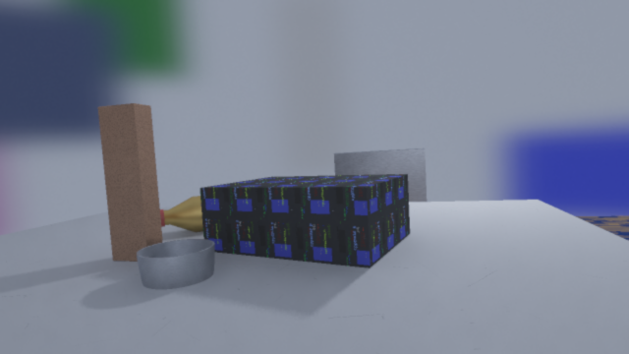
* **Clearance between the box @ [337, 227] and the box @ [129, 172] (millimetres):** 55
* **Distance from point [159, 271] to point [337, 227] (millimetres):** 191
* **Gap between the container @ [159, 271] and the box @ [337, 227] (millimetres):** 53
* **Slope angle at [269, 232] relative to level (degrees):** 90
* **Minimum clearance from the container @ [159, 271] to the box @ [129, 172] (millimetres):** 56
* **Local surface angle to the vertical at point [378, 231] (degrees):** 0
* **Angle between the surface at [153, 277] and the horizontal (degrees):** 83
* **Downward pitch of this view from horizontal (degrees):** 4
